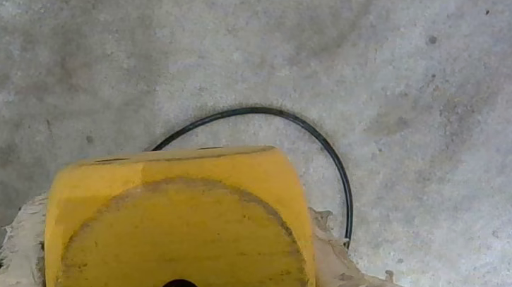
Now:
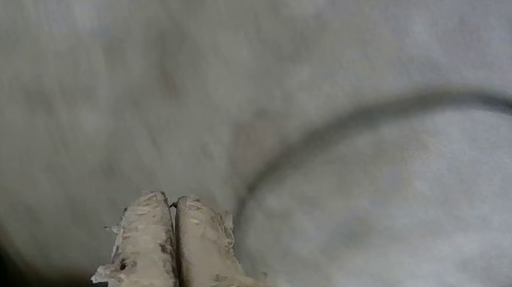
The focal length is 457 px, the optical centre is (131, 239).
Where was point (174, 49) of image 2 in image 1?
[74, 51]
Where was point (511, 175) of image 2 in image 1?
[308, 183]
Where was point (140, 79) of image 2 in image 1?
[45, 72]
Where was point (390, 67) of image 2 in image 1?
[221, 84]
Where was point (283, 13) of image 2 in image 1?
[151, 34]
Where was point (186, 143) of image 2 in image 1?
[76, 135]
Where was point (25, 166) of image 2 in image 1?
out of view
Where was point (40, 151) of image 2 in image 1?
out of view
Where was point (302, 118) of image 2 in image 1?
[164, 120]
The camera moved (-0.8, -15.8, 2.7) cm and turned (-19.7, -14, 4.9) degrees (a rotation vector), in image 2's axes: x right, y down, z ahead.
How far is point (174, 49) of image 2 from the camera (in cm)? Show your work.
In image 1: (74, 51)
Lens distortion: small
Corrected for the turn = (74, 51) rotated by (19.7, 14, -4.9) degrees = (160, -169)
Shift in y = -169 − 49 = -218 px
Pixels from centre = -169 − 239 = -408 px
Depth = (focal length × move down − pixels from centre × move ahead) / shift = (457 × (-15.8) − (-408) × 2.7) / (-218) = (-7220.6 − (-1101.6)) / (-218) = -6119 / (-218) = 28.1 cm
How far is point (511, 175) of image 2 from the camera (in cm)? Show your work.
In image 1: (308, 183)
Lens distortion: too large to triangulate
Depth ≈ 30.1 cm
